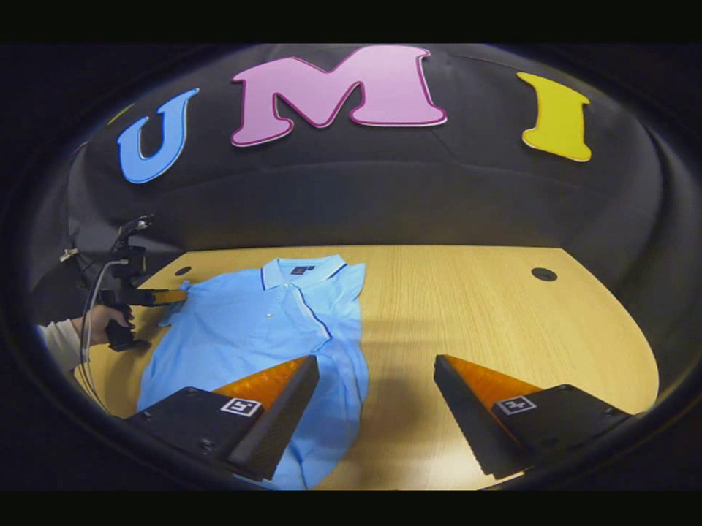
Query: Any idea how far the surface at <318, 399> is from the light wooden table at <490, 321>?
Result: 0.252 meters
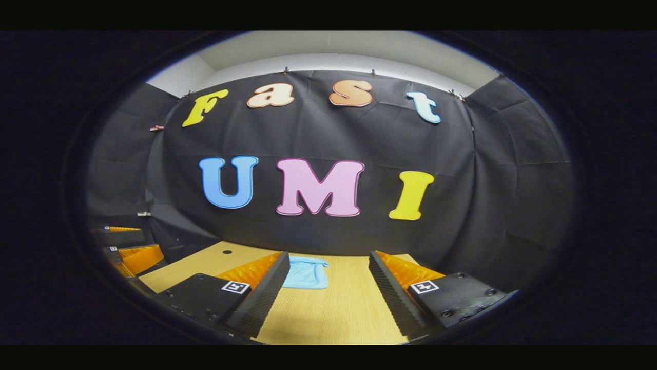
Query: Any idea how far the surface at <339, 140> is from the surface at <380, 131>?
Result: 0.173 meters
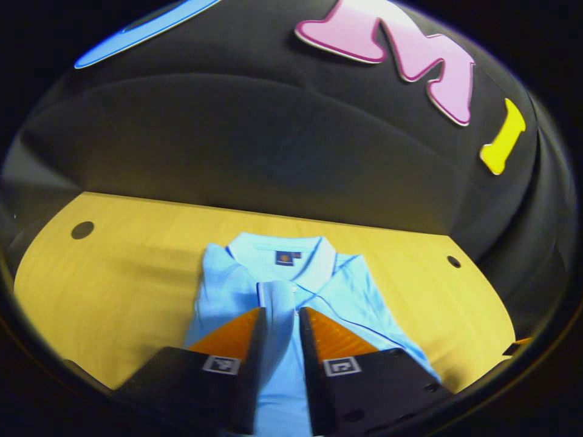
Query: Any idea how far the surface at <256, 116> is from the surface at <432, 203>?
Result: 0.394 meters
